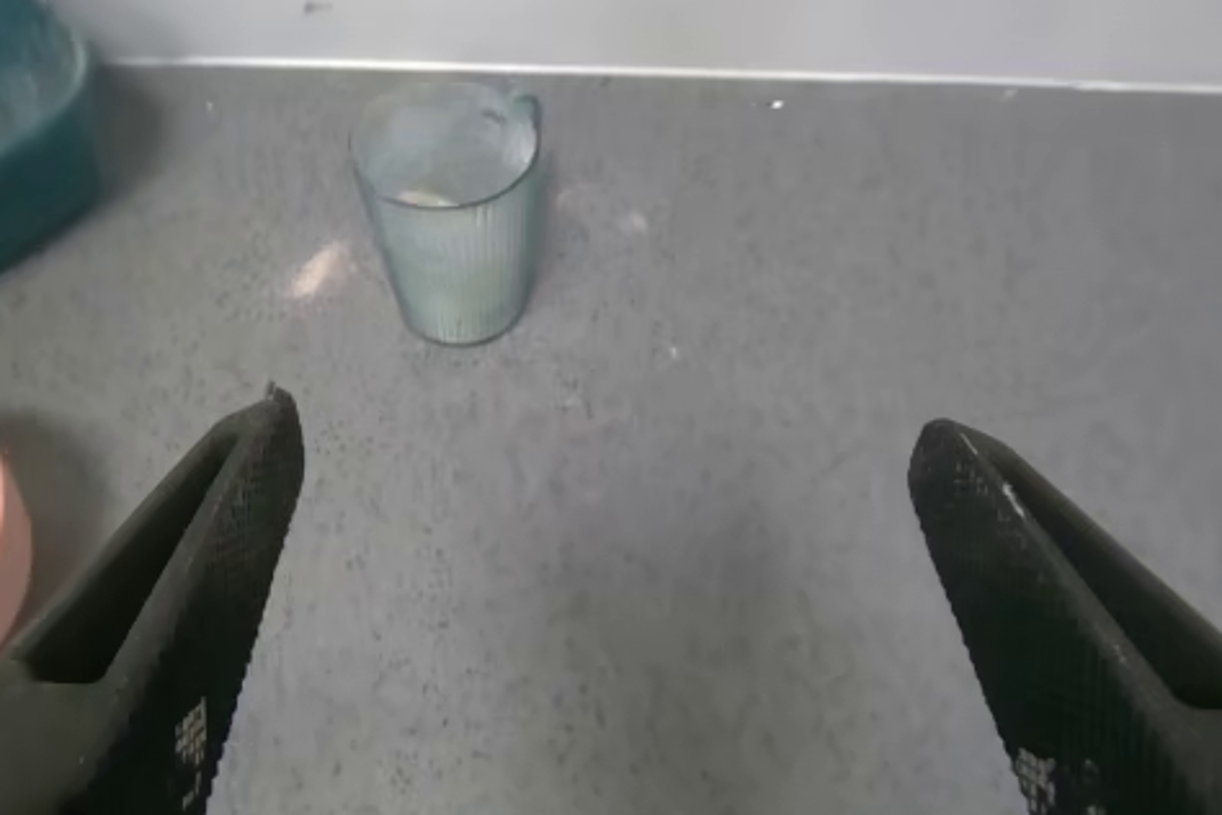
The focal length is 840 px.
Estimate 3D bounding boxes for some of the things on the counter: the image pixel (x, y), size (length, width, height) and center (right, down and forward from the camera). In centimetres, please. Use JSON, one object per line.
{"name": "clear glass mug", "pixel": [449, 179], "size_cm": [8.3, 7.8, 10.8], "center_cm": [-7.6, -8.7, 41.4]}

